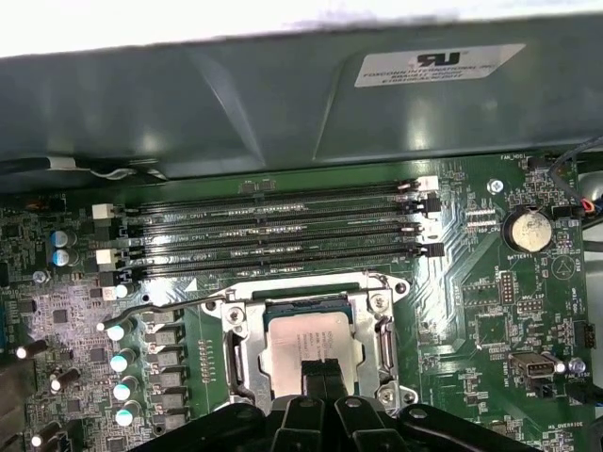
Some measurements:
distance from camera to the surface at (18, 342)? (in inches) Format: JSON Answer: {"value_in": 7.2}
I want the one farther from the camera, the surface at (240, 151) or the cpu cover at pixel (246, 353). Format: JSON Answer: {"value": "cpu cover at pixel (246, 353)"}
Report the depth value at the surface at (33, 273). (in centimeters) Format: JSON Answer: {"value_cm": 18.2}
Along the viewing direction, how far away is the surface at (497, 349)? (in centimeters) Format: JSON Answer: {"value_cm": 18.8}
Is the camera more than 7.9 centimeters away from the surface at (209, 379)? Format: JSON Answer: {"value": true}
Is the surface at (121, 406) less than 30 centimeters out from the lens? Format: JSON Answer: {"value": true}
